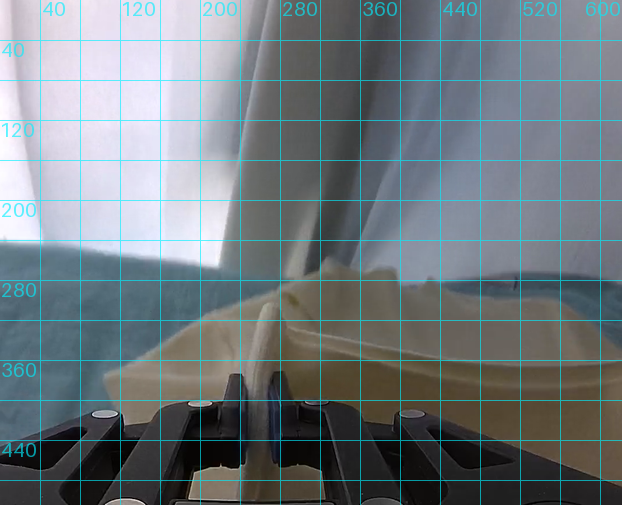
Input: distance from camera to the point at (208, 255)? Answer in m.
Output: Maybe 0.402 m.
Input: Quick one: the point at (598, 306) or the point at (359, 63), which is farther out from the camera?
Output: The point at (598, 306) lies farther out.
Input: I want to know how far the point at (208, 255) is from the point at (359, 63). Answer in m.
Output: 0.220 m
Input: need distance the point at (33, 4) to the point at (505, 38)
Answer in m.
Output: approx 0.388 m
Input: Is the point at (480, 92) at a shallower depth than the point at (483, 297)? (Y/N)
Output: Y
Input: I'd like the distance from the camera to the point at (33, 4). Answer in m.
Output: Roughly 0.234 m.
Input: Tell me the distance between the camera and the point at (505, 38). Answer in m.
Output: It's 0.333 m away.
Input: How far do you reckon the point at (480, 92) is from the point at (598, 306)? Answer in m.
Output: Around 0.282 m.
